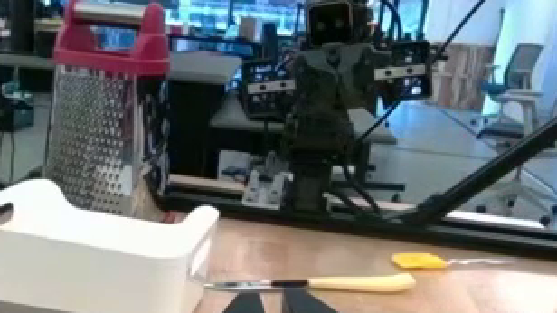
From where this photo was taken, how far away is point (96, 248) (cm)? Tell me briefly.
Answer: 41.1 cm or so.
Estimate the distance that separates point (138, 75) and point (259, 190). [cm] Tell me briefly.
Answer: Looks like 27.8 cm.
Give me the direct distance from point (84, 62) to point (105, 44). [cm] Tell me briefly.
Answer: approx 4.2 cm
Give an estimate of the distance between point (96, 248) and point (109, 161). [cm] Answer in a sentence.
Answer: I get 21.1 cm.
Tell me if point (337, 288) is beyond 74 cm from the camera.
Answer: No
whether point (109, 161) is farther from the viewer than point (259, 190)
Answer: No
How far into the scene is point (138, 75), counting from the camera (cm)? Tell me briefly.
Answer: Estimated at 59.5 cm.
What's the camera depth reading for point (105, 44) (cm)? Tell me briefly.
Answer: Approximately 62.6 cm.
